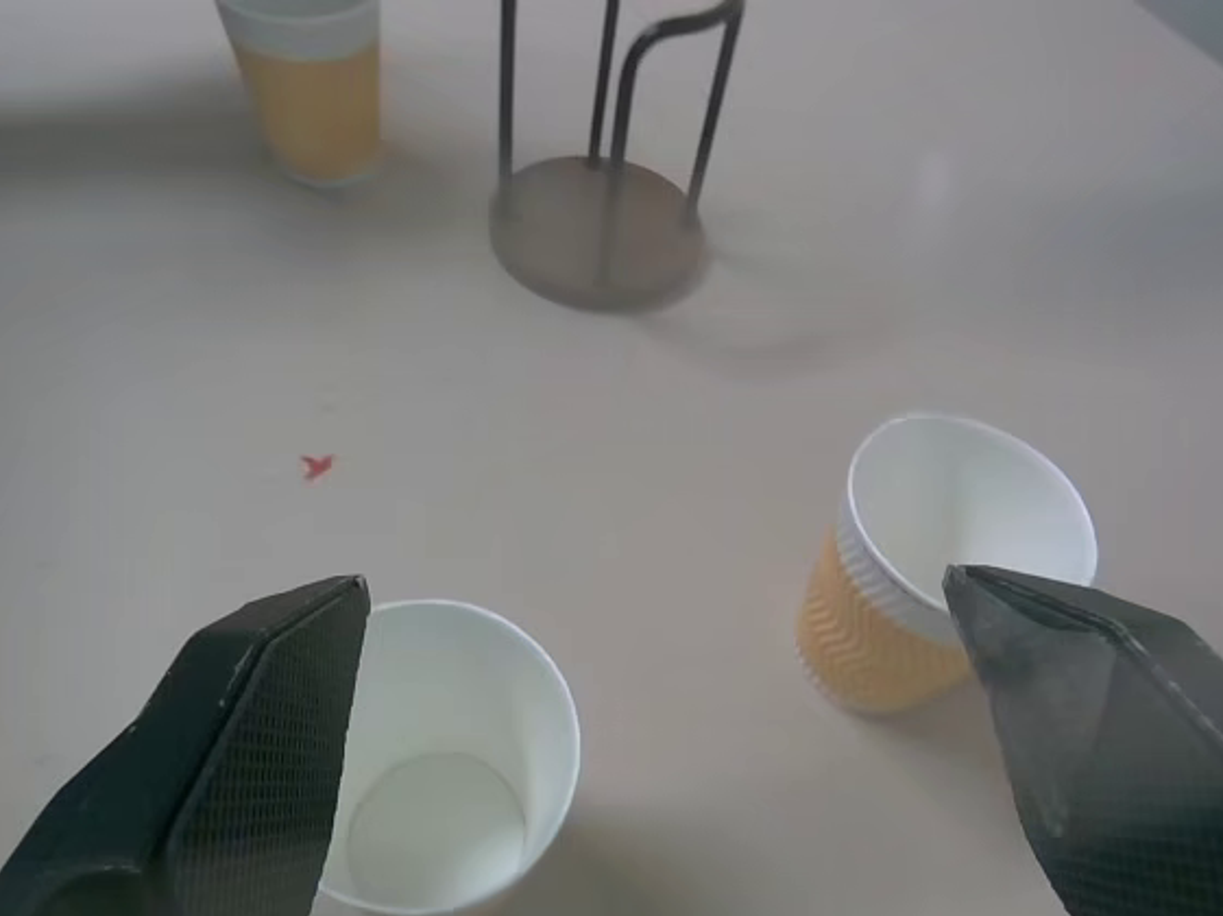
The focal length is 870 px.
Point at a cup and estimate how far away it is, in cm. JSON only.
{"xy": [945, 489], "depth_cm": 27.4}
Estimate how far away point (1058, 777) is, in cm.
8.0
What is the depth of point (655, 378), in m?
0.38
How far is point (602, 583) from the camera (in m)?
0.32
